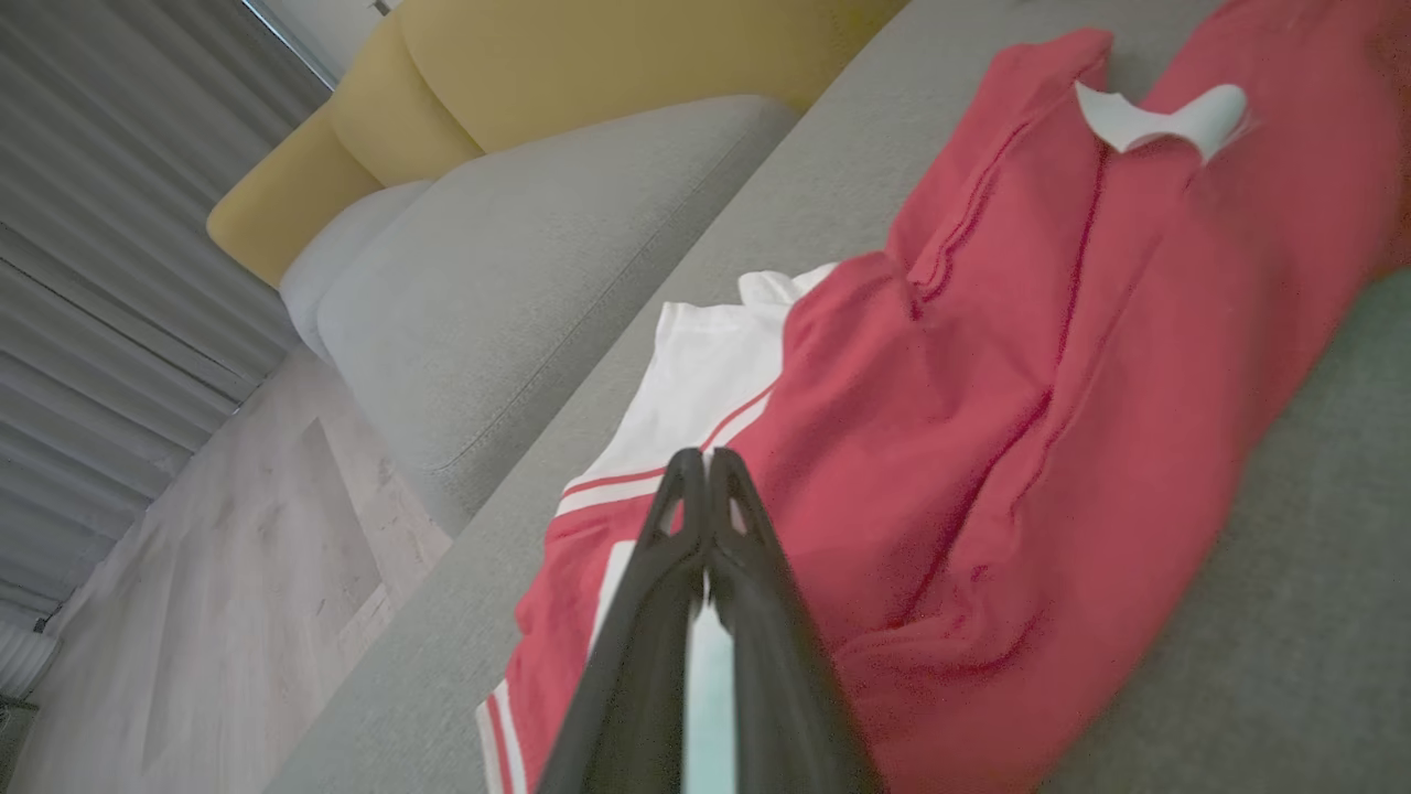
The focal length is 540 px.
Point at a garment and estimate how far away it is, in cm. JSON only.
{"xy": [991, 386], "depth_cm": 14.2}
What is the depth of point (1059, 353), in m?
0.139
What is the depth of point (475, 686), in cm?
21.2
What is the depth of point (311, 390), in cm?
214.1
